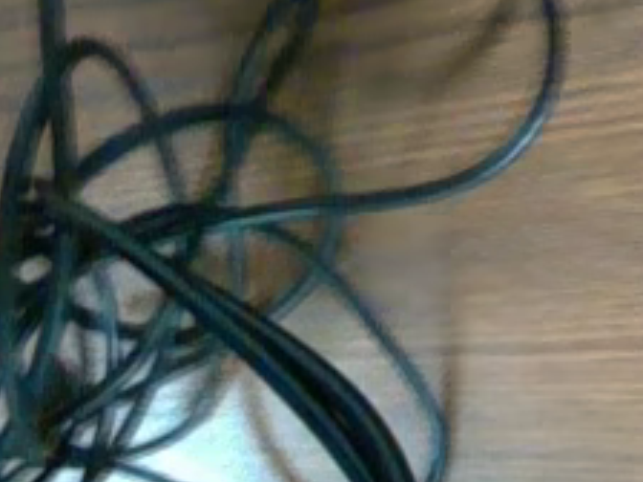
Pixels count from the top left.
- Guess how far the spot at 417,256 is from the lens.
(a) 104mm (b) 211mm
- (b)
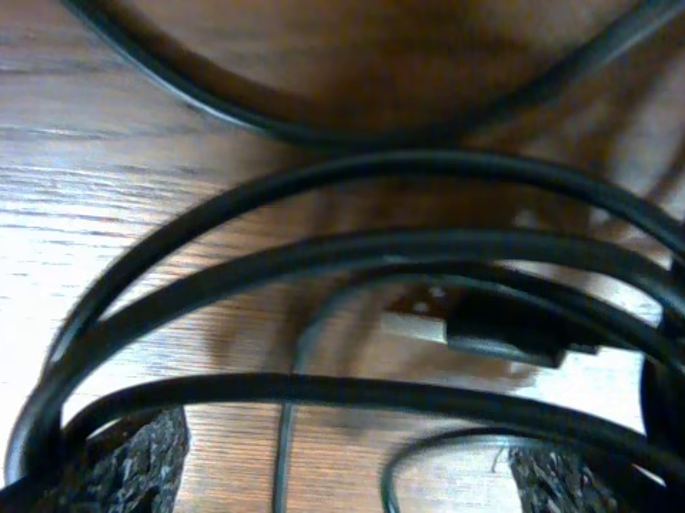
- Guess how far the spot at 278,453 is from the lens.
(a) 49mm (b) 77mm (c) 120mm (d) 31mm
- (c)
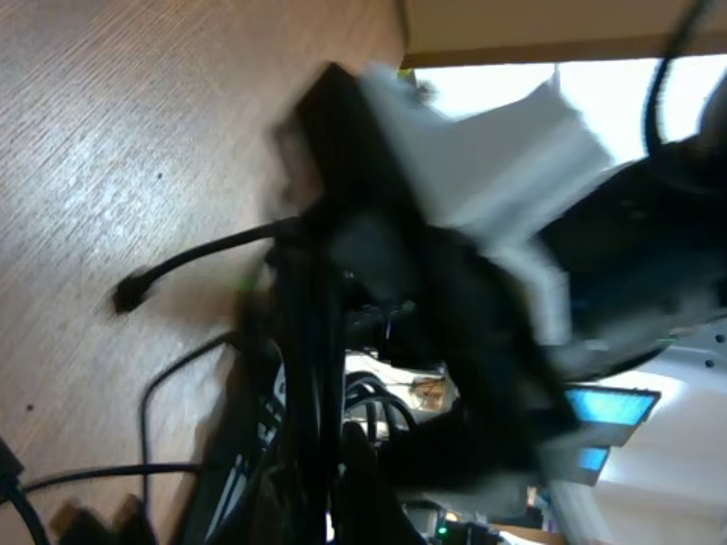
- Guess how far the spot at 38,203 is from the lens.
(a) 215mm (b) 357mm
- (a)
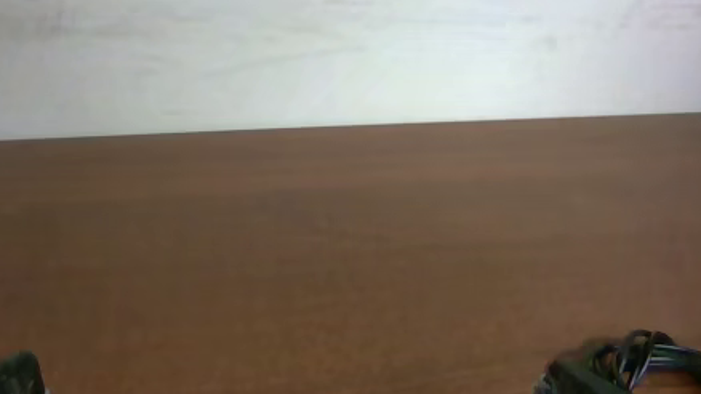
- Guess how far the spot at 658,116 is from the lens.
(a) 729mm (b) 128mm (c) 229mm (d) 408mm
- (a)
